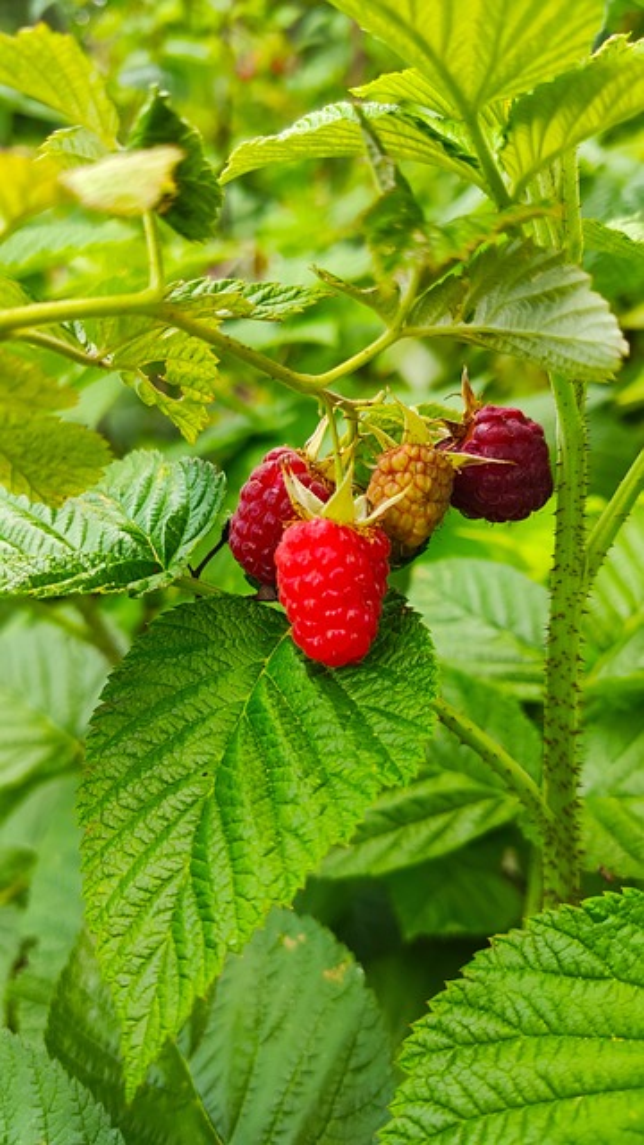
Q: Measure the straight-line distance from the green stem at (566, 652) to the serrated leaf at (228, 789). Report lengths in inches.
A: 2.3
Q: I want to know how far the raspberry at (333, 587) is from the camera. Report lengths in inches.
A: 9.7
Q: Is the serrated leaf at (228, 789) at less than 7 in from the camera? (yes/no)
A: No
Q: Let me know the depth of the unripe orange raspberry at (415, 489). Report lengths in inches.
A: 9.9
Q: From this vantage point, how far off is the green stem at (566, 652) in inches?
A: 10.5
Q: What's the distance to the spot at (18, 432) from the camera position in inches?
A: 8.7
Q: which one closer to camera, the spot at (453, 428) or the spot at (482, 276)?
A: spot at (482, 276)
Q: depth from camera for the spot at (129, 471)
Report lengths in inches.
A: 12.1
